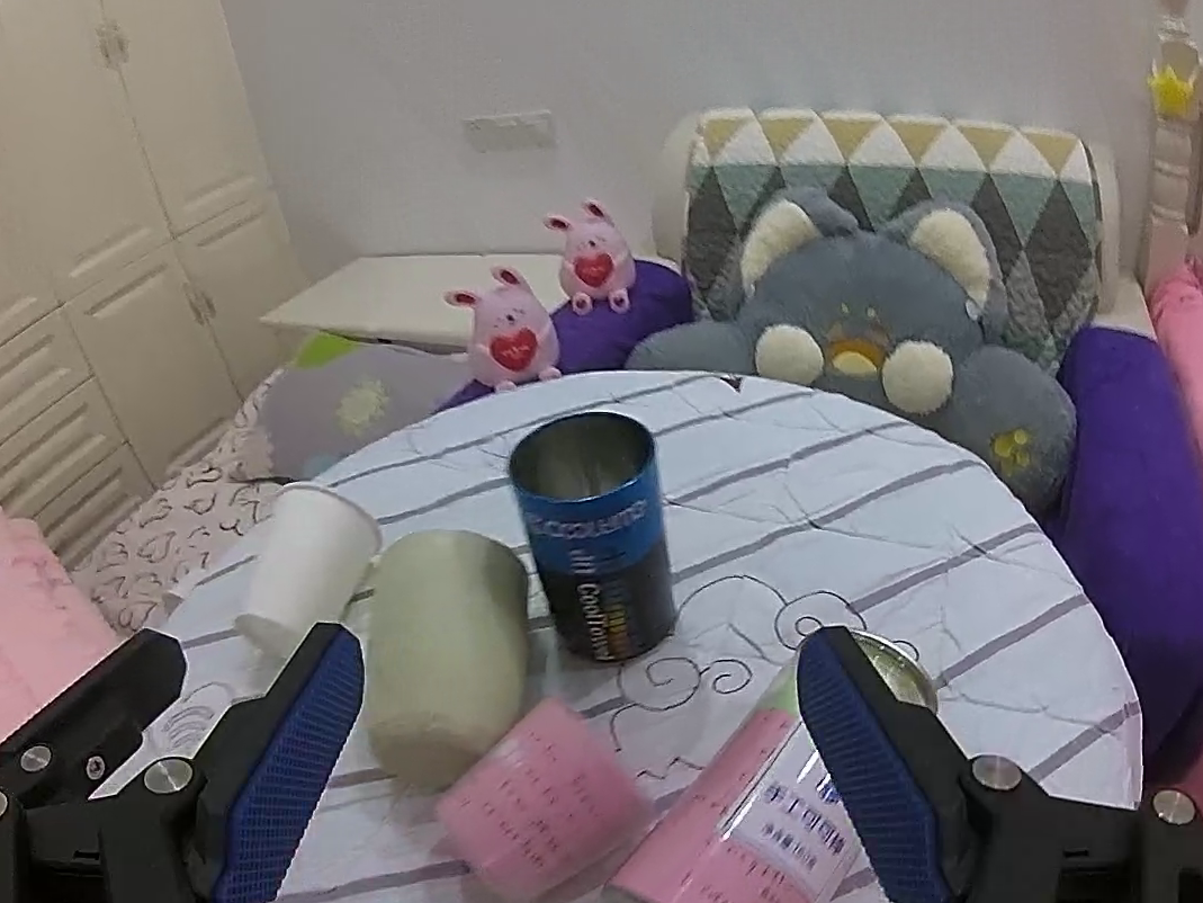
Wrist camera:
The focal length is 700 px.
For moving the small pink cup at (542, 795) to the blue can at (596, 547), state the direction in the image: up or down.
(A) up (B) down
A
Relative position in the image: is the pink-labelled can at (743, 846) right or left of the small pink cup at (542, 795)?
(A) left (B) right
B
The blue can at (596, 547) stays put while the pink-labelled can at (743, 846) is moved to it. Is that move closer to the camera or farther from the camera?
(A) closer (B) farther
B
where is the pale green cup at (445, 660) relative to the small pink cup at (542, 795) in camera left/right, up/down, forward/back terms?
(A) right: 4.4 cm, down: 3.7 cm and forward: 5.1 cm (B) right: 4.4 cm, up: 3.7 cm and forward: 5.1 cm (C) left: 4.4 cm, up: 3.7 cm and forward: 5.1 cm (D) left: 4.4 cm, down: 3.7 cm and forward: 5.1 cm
C
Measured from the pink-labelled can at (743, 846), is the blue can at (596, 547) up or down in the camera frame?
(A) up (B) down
A
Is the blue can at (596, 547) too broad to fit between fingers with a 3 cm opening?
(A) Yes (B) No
A
